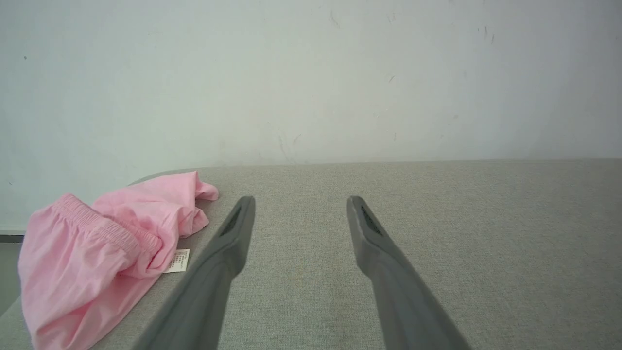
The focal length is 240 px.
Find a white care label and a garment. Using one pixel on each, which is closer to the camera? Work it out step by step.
White care label: at (178, 264), depth ≈ 25.8 cm
Garment: at (98, 249), depth ≈ 20.8 cm
Compare the depths: 20.8 < 25.8
Closer: garment
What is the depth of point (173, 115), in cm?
53.7
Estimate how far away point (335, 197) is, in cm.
34.3
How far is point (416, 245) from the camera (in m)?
0.26
